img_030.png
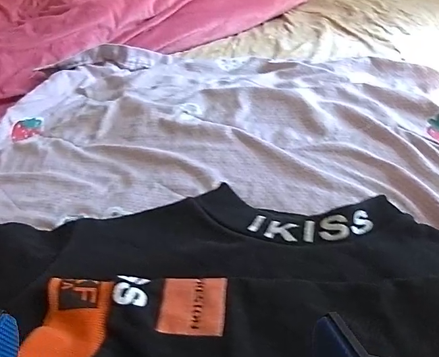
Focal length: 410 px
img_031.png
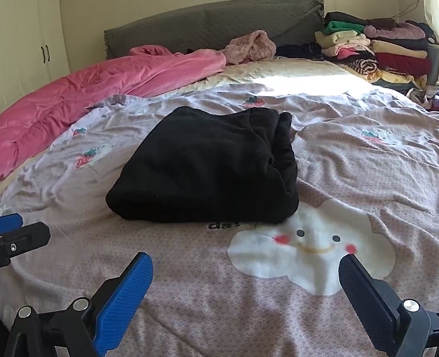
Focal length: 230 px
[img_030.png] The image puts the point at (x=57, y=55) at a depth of 72 centimetres.
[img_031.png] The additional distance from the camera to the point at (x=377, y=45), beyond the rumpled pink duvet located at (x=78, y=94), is 37 centimetres.
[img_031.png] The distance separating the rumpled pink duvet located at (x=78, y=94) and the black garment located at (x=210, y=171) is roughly 94 centimetres.
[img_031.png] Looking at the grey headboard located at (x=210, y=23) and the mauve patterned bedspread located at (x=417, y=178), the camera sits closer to the mauve patterned bedspread.
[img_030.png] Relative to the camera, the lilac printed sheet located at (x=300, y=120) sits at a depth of 44 centimetres.
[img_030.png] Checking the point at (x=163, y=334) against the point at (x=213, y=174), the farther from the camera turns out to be the point at (x=213, y=174).
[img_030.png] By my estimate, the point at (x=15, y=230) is 32 centimetres from the camera.
